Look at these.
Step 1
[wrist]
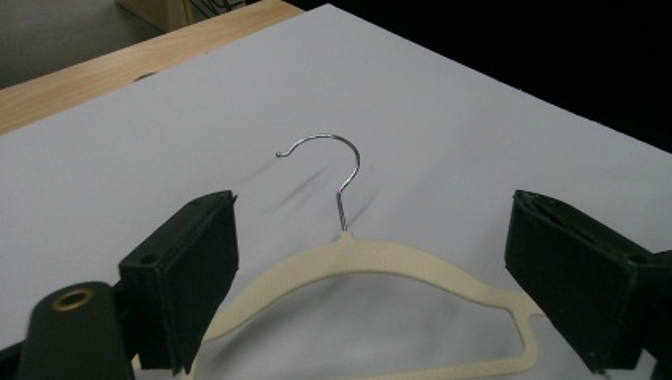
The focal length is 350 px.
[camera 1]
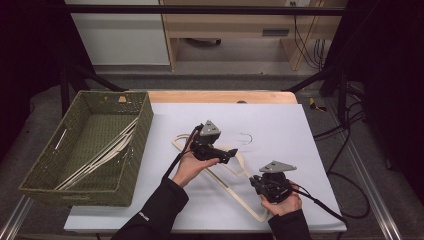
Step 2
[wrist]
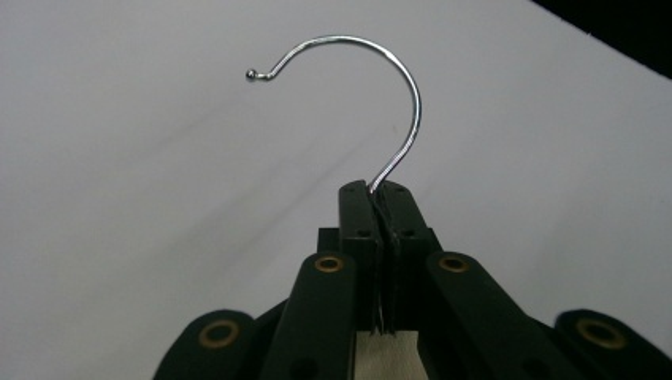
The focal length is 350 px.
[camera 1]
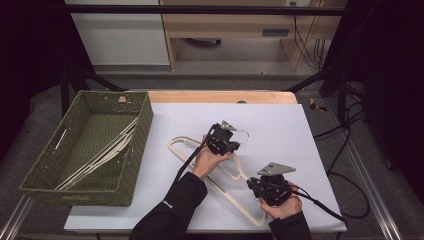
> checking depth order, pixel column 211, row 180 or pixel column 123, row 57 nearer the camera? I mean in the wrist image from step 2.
Pixel column 211, row 180
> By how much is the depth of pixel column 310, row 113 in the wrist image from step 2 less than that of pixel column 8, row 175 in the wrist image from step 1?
34 mm
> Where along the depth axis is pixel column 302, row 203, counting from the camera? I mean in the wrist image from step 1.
242 mm
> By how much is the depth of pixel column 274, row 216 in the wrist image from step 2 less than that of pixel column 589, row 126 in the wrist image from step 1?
176 mm
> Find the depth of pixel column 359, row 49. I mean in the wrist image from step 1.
388 mm
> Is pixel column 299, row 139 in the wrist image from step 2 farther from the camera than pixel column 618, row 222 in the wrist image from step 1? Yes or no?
No
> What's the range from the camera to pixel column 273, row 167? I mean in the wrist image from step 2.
176 mm
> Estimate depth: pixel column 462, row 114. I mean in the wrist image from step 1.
330 mm
